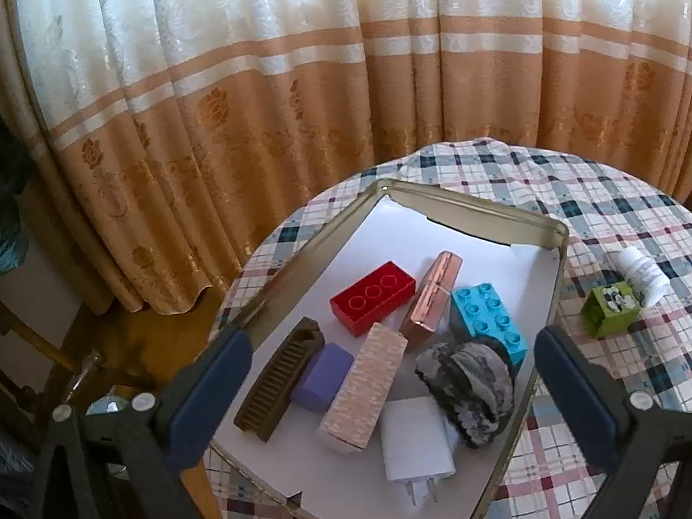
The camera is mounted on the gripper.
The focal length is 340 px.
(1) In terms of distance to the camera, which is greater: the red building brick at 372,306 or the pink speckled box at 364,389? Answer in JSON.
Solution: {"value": "red building brick"}
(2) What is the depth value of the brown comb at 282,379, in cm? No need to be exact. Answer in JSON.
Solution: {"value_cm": 21}
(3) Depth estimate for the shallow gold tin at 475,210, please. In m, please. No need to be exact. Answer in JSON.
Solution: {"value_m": 0.32}
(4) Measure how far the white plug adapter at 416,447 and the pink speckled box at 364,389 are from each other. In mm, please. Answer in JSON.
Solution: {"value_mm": 46}
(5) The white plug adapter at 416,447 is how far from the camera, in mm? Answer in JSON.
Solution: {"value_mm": 165}
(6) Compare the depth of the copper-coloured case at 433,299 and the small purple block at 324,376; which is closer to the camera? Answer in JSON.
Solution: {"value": "small purple block"}
